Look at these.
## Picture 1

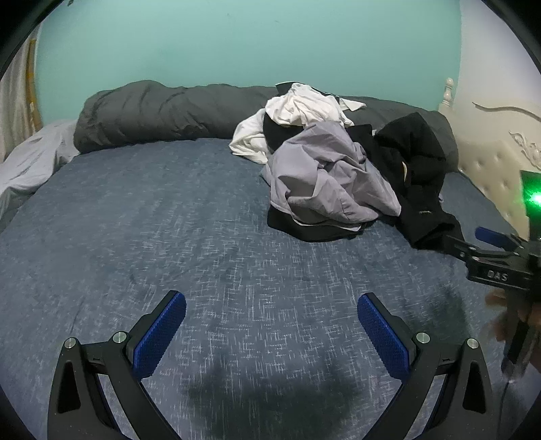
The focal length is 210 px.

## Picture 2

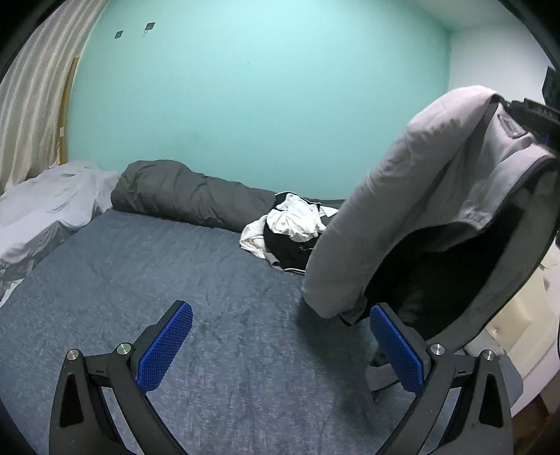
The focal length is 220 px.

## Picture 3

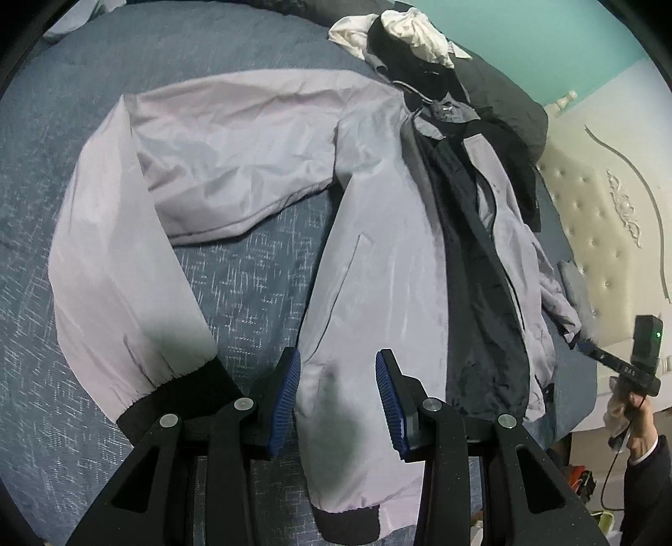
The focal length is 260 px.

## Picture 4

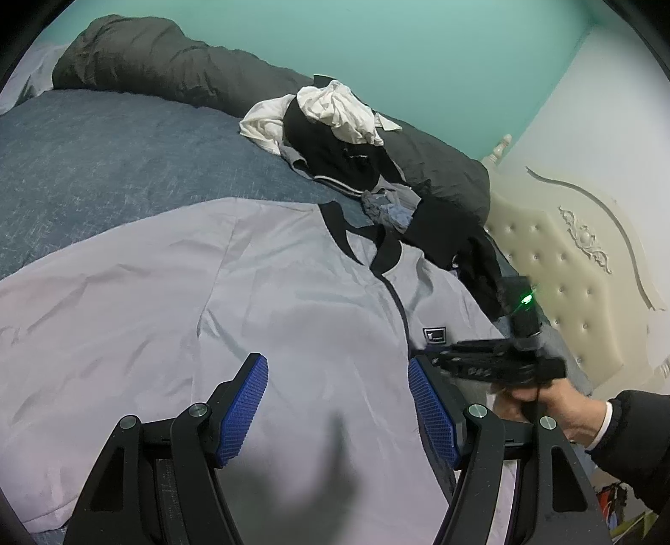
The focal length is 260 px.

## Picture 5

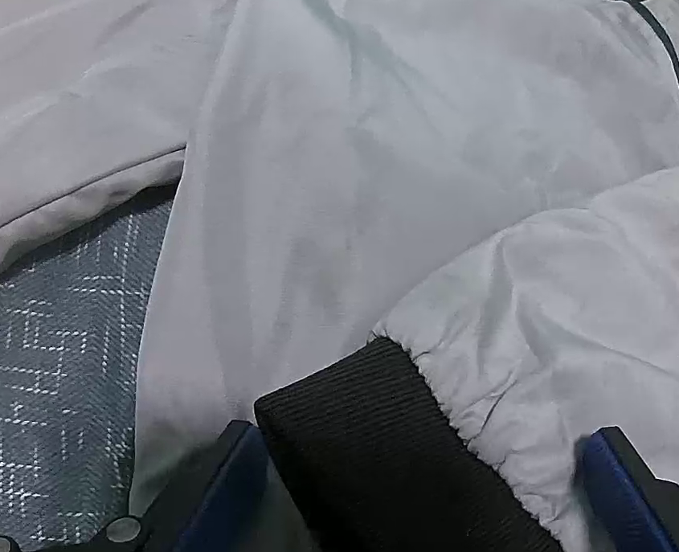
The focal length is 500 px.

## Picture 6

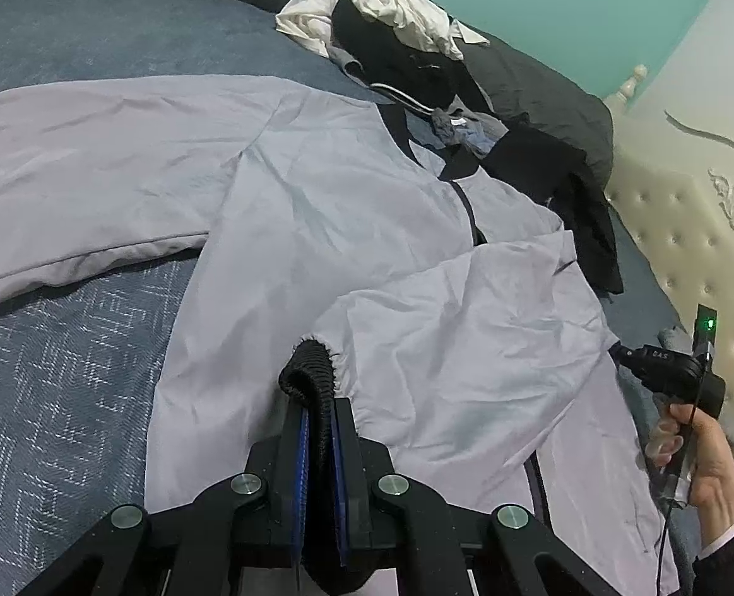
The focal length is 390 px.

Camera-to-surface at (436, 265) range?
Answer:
0.288 m
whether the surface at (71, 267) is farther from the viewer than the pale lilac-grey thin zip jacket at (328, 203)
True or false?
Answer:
false
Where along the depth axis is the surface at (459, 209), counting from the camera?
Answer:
0.350 m
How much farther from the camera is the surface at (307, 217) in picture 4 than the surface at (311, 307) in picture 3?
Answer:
0.169 m
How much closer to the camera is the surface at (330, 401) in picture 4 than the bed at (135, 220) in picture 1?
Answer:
0.166 m
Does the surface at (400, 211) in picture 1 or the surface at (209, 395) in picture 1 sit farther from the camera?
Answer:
the surface at (400, 211) in picture 1
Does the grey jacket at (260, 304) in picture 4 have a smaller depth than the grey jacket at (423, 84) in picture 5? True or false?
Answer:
false
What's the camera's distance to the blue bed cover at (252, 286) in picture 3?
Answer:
0.184 m
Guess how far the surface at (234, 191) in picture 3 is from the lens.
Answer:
0.174 m
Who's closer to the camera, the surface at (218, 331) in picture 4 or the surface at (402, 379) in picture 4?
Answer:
the surface at (218, 331) in picture 4
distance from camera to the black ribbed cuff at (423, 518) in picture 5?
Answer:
0.094 m
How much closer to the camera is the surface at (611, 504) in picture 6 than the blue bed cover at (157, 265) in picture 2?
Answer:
0.421 m
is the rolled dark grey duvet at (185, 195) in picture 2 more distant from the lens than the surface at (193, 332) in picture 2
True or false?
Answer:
true
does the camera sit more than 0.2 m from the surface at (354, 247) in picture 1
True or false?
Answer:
true
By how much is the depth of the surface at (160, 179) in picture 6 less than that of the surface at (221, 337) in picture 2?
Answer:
0.307 m
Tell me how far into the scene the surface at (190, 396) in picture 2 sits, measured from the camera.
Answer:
0.328 m
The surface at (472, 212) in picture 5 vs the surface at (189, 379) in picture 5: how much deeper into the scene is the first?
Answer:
0.032 m
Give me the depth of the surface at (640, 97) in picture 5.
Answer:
0.186 m
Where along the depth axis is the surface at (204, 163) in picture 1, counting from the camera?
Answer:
0.531 m
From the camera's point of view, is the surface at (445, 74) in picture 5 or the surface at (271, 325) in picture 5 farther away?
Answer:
the surface at (445, 74) in picture 5
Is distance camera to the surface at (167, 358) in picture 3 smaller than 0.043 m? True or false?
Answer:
false
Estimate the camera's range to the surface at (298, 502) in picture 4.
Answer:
0.109 m
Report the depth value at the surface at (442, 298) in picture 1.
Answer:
0.265 m
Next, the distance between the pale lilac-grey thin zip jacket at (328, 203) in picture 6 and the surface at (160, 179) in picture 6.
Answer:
0.116 m
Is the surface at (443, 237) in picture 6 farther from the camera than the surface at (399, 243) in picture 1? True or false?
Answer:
false
